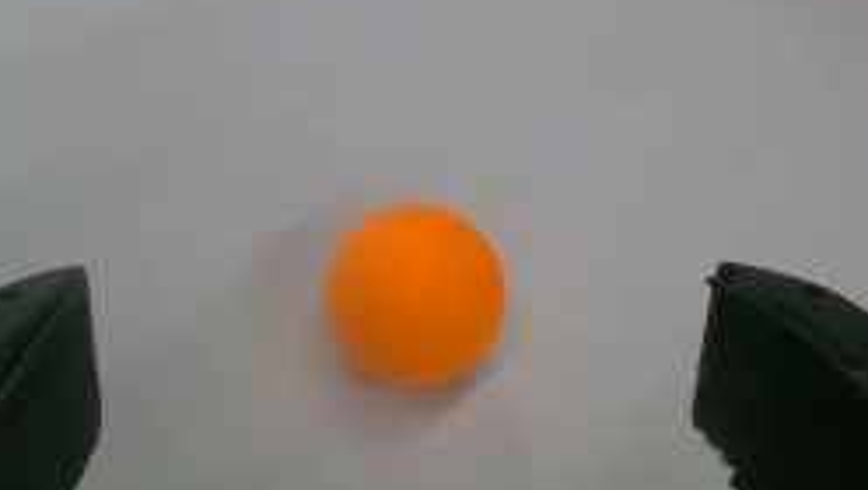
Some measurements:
How wide is the orange ball where the fingers would close on it in metres? Around 0.038 metres, I'd say.
Distance of the orange ball from the lens in metres? 0.154 metres from the camera.
